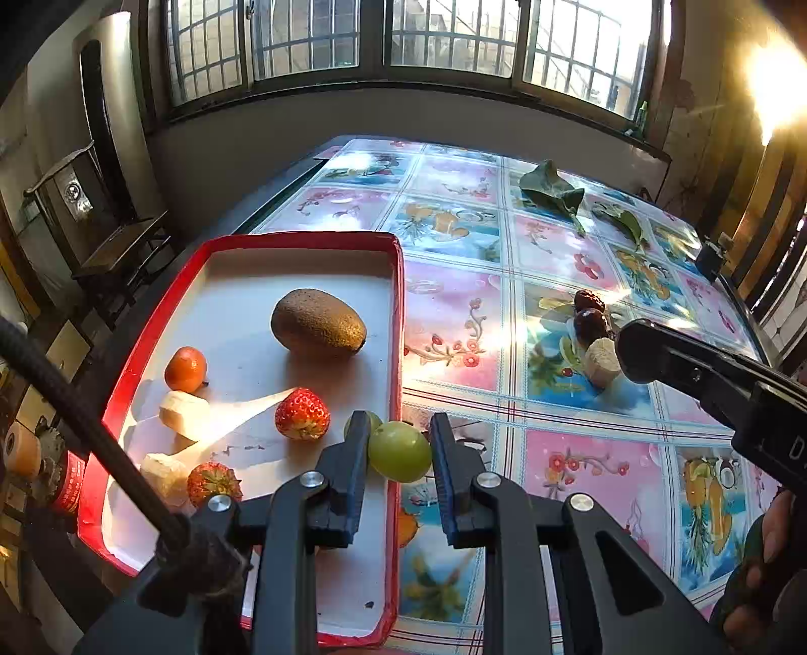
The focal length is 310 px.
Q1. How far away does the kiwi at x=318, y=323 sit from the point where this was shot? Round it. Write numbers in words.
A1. Eighteen centimetres

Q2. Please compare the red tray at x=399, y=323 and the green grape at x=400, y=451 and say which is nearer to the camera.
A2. The green grape

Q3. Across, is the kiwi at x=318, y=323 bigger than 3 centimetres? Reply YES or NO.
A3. YES

